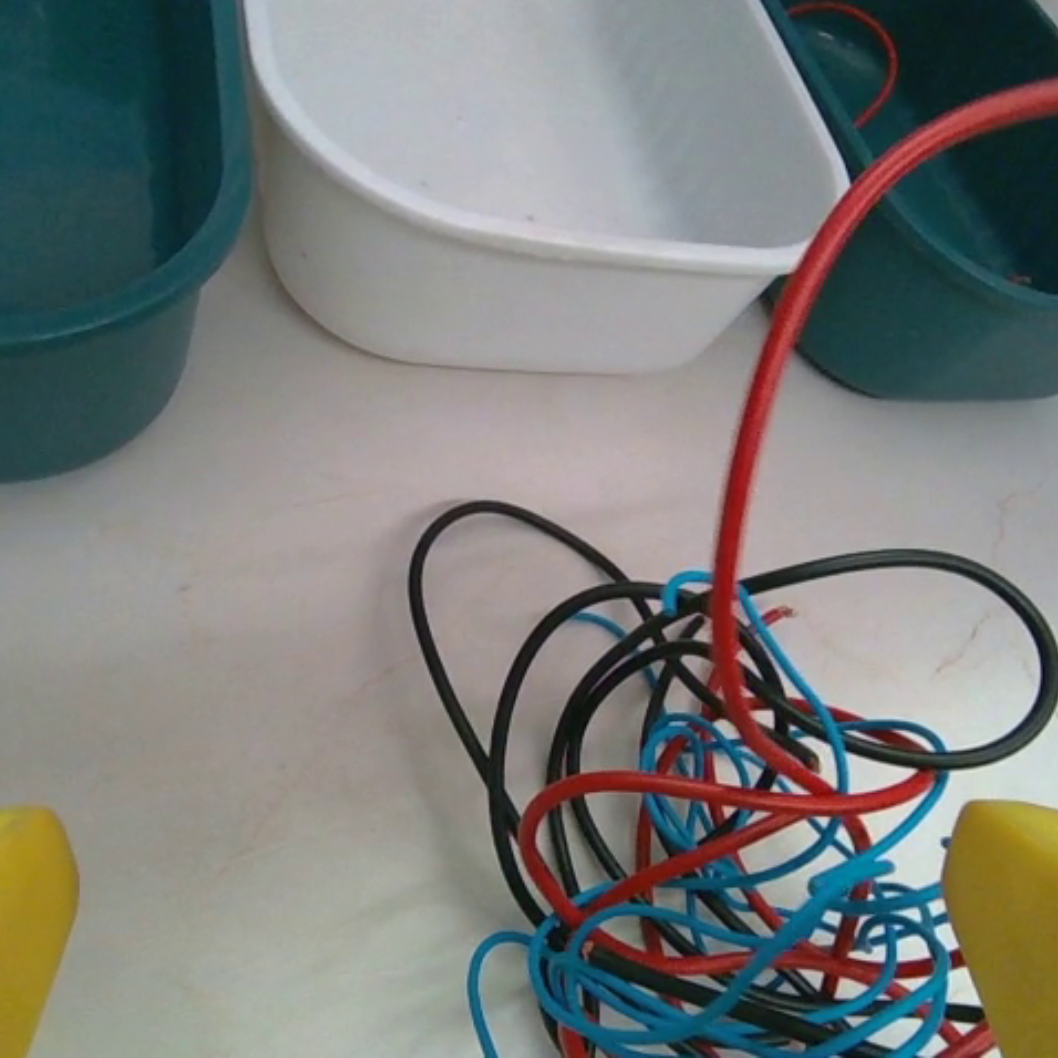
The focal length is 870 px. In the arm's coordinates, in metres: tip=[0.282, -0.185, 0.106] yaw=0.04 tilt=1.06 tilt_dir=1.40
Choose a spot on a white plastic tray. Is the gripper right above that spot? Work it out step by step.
White plastic tray: at (514, 182)
Going straight down, the gripper lands at: (342, 951)
Gap right in the picture ~ 0.035 m
Gap up in the picture ~ 0.234 m
Picture right, in the arm's axes = (cos(yaw), sin(yaw)) = (cos(0.04), sin(0.04)) = (0.999, 0.040)
Picture up, in the arm's axes = (-sin(yaw), cos(yaw)) = (-0.040, 0.999)
Move = gap right * picture right + gap up * picture up = 0.035 * (0.999, 0.040) + 0.234 * (-0.040, 0.999) = (0.026, 0.235) m
New position = tip + move = (0.282, -0.185) + (0.026, 0.235) = (0.308, 0.050) m
Length of the move = sqrt(0.026**2 + 0.235**2) = 0.236 m
Lined up (within 0.02 m)? 0.236 >= 0.02, so no
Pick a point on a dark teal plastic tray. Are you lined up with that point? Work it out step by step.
Dark teal plastic tray: at (16, 171)
Going straight down, the gripper lands at: (342, 951)
Gap right in the picture ~ -0.105 m
Gap up in the picture ~ 0.180 m
Picture right, in the arm's axes = (cos(yaw), sin(yaw)) = (cos(0.04), sin(0.04)) = (0.999, 0.040)
Picture up, in the arm's axes = (-sin(yaw), cos(yaw)) = (-0.040, 0.999)
Move = gap right * picture right + gap up * picture up = -0.105 * (0.999, 0.040) + 0.180 * (-0.040, 0.999) = (-0.112, 0.176) m
New position = tip + move = (0.282, -0.185) + (-0.112, 0.176) = (0.170, -0.009) m
Length of the move = sqrt((-0.112)**2 + 0.176**2) = 0.209 m
Lined up (within 0.02 m)? 0.209 >= 0.02, so no
